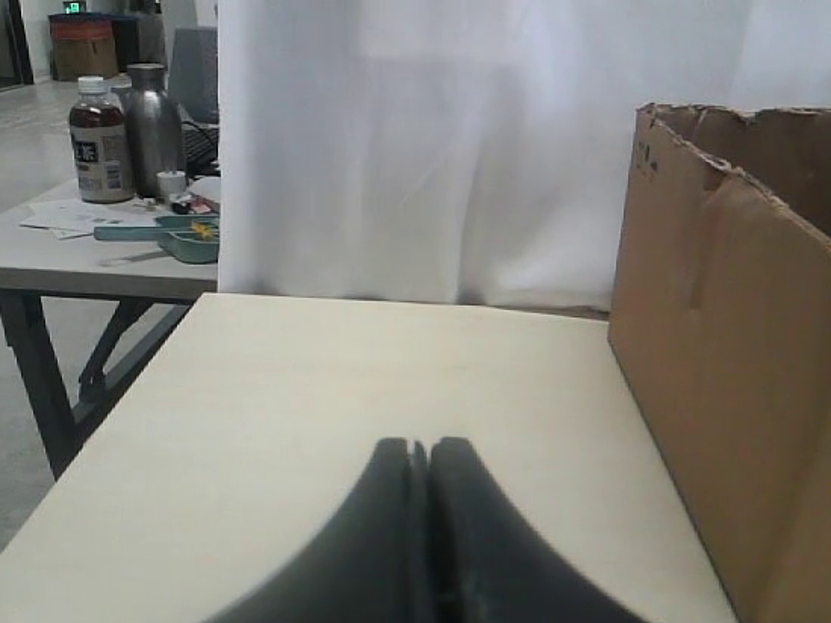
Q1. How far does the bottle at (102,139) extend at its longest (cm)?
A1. Maybe 17 cm.

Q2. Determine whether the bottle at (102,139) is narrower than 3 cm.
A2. nope

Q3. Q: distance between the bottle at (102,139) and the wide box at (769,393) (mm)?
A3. Approximately 910 mm.

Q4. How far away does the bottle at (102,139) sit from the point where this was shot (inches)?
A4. Roughly 39 in from the viewpoint.

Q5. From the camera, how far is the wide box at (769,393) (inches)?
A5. Depth: 14 in.

